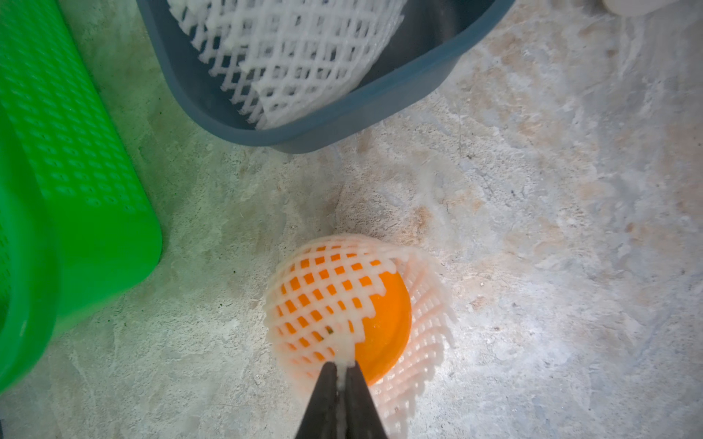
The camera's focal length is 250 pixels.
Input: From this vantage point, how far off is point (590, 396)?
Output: 149 millimetres.
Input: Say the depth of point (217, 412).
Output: 189 millimetres.
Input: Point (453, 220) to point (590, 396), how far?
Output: 130 millimetres.
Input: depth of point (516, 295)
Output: 151 millimetres.
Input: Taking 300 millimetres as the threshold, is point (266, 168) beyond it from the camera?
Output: No.
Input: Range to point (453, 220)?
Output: 154 millimetres.
